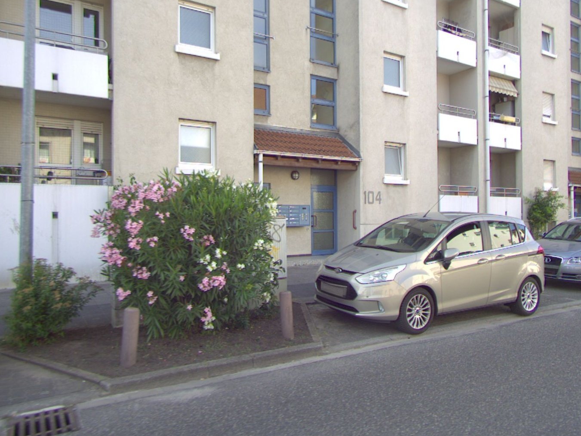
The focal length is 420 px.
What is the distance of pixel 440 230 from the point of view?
622 cm

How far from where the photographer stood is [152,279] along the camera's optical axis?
4.99 metres

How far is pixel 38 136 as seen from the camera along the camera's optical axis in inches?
376

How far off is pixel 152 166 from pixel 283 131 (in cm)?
436

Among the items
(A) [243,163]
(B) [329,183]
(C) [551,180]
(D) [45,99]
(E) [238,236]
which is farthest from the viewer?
(C) [551,180]

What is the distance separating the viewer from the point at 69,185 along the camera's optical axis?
851 cm

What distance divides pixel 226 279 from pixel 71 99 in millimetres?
6743

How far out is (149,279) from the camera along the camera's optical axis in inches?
194

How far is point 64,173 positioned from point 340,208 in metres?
7.97

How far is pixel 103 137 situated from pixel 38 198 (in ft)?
7.79

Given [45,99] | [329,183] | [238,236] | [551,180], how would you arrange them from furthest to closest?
[551,180]
[329,183]
[45,99]
[238,236]

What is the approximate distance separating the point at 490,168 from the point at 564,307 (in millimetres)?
12325

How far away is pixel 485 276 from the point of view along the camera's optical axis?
648cm

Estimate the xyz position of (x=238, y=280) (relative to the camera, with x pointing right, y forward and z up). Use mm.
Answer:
(-660, 5265, -747)

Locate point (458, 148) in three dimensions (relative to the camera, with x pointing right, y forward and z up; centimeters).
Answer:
(644, 1665, 256)

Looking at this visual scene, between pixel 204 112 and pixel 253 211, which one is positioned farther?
pixel 204 112

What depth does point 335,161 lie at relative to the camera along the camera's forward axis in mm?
12445

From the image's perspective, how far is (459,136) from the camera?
51.0 ft

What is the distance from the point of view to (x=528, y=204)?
1781cm

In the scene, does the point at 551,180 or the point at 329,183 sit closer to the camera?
the point at 329,183

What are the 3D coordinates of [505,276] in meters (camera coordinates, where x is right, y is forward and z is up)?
(3.32, 6.79, -0.87)

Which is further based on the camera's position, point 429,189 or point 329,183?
point 429,189

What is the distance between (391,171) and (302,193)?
3126mm
